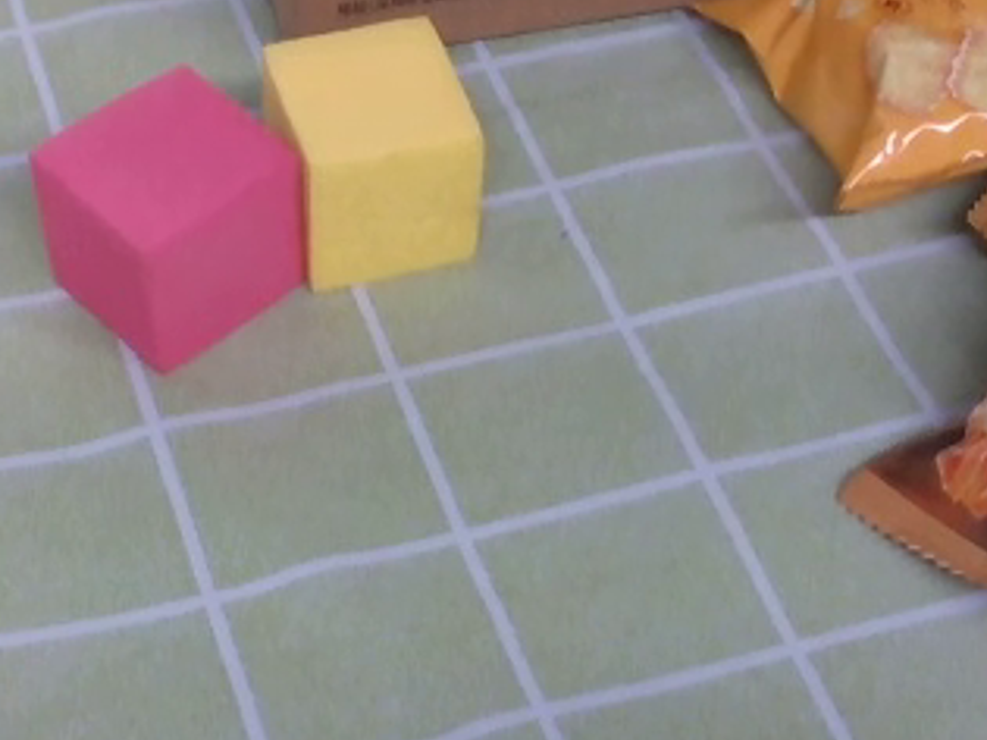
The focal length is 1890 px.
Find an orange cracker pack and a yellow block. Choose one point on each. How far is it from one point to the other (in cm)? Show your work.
Orange cracker pack: at (935, 64), depth: about 40.1 cm
Yellow block: at (371, 98), depth: about 37.5 cm
Offset across the image: about 11.9 cm
Depth offset = 40.1 - 37.5 = 2.6 cm
Distance = sqrt(offset across the image^2 + depth offset^2) = sqrt(11.9^2 + 2.6^2) = 12.2 cm
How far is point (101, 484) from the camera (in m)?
0.363
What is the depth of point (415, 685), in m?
0.338
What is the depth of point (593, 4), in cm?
44.1
